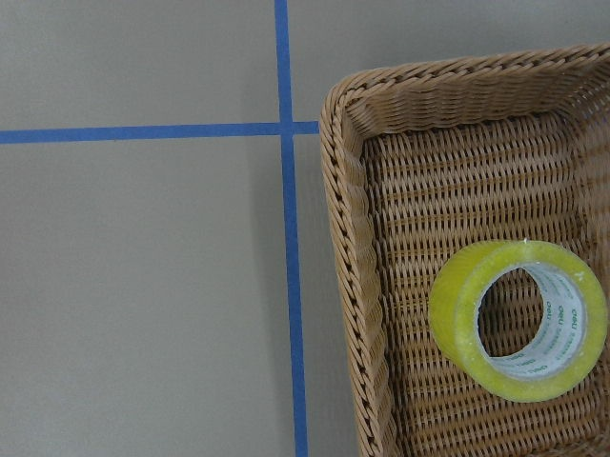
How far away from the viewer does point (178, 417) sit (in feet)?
1.146

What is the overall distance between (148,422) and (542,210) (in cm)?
35.6

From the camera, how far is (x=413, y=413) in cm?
35.1

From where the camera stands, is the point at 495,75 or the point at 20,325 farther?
the point at 20,325

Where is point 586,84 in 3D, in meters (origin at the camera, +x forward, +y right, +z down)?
(0.326, 0.208, -0.108)

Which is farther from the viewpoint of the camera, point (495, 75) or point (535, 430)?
point (535, 430)

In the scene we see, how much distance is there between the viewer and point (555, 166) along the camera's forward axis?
356mm

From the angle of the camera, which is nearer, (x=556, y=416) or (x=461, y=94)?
(x=461, y=94)

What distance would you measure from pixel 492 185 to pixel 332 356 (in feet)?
0.614

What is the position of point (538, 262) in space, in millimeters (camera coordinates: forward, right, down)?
(306, 161, 22)

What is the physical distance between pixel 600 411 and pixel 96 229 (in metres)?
0.434

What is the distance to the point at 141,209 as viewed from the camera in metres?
0.347

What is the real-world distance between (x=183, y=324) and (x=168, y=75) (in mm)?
196

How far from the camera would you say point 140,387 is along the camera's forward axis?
0.348 metres

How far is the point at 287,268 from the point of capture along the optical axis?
354mm

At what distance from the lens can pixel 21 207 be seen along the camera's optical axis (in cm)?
34.1

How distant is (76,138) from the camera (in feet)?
1.126

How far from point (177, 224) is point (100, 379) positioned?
0.136 metres

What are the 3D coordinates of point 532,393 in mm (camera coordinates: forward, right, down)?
(306, 157, 113)

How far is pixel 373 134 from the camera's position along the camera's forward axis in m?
0.341

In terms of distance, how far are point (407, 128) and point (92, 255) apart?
265 millimetres
